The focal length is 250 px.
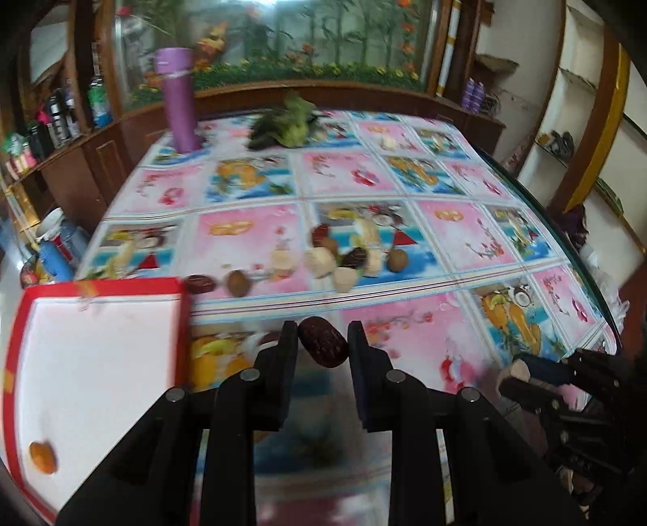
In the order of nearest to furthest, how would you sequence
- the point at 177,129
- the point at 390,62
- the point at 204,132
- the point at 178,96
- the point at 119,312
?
1. the point at 119,312
2. the point at 178,96
3. the point at 177,129
4. the point at 204,132
5. the point at 390,62

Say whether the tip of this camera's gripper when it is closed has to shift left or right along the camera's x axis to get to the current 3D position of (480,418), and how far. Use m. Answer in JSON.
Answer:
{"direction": "right", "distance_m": 0.048}

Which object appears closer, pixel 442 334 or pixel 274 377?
pixel 274 377

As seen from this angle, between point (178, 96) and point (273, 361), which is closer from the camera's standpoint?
point (273, 361)

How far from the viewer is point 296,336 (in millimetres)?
111

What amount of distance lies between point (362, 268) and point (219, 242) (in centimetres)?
15.3

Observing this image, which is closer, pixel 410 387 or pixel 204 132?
pixel 410 387

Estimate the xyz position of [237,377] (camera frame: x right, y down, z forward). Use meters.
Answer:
(-0.029, 0.038, 0.076)

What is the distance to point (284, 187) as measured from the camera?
1.061 ft

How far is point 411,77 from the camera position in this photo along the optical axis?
106.3 centimetres

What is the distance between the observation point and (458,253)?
268mm

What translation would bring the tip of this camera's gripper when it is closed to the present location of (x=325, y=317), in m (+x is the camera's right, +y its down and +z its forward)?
(0.004, 0.008, 0.076)

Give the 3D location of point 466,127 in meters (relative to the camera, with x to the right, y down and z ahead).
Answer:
(0.885, -0.845, 1.141)

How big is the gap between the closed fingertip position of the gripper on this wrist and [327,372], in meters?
0.064

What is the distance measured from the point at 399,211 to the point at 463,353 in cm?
19.2

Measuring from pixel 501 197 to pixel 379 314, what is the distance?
15.24 inches

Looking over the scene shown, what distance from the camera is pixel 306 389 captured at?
166mm

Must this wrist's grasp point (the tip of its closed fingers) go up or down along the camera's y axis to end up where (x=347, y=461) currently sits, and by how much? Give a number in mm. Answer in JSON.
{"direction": "down", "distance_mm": 97}

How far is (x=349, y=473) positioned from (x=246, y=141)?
513 millimetres

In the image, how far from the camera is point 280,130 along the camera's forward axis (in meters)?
0.375

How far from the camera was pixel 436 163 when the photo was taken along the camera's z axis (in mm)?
425

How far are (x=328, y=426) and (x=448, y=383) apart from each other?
103 mm

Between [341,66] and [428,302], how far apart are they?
4.372ft

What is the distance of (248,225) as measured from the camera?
10.70 inches

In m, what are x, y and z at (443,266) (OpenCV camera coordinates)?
(0.137, 0.000, 0.253)

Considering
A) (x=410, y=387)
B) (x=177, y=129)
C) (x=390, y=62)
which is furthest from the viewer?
(x=390, y=62)

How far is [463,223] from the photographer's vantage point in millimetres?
308
